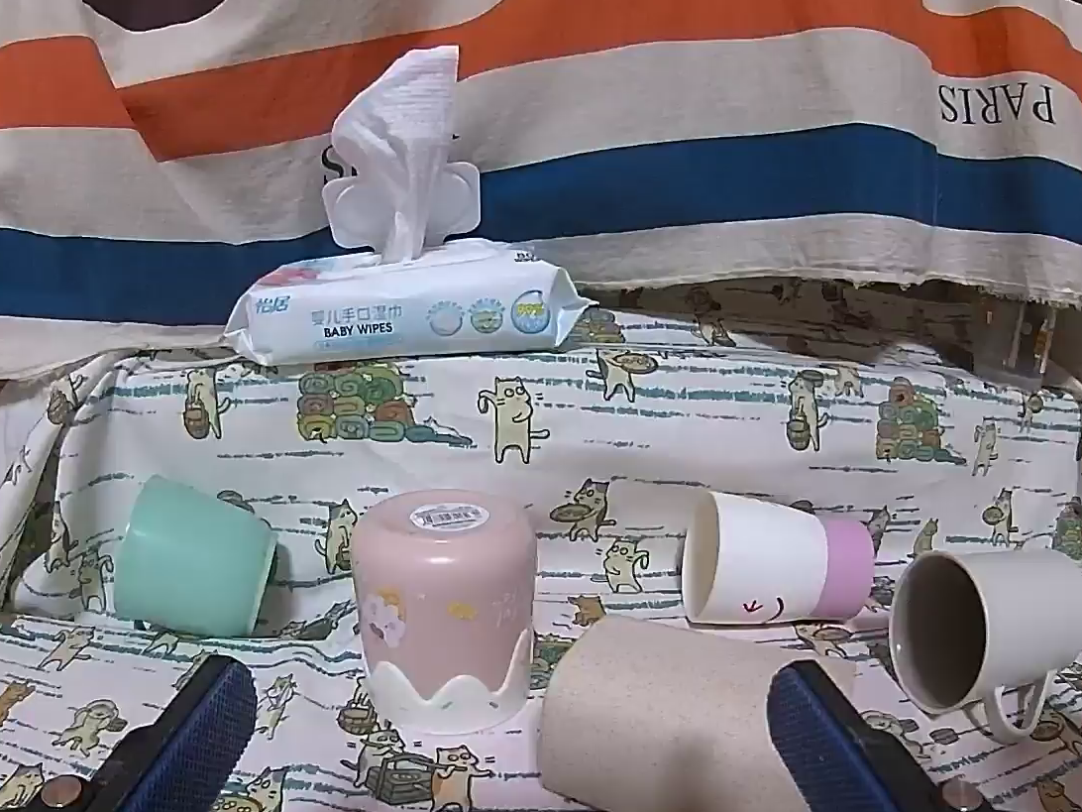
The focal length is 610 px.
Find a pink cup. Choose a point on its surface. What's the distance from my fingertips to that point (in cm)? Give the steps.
Where the fingertips would meet: pixel (505, 643), depth ≈ 13.1 cm
Pink cup: pixel (447, 612), depth ≈ 23.6 cm
Forward = object depth − fingertip depth = 23.6 − 13.1 = 10.5 cm
Right of the fingertips ≈ -2.3 cm
Down from the fingertips ≈ 1.5 cm
Straight-line distance = √(forward² + right² + down²) = √(10.5² + (-2.3)² + 1.5²) = 10.9 cm
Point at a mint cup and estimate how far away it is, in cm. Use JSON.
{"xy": [194, 562], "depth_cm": 30.9}
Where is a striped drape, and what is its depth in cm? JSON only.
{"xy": [511, 21], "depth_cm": 33.8}
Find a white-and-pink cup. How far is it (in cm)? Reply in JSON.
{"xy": [774, 556], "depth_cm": 31.0}
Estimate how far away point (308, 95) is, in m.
0.332
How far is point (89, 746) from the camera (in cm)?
21.8
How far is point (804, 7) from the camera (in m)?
0.289
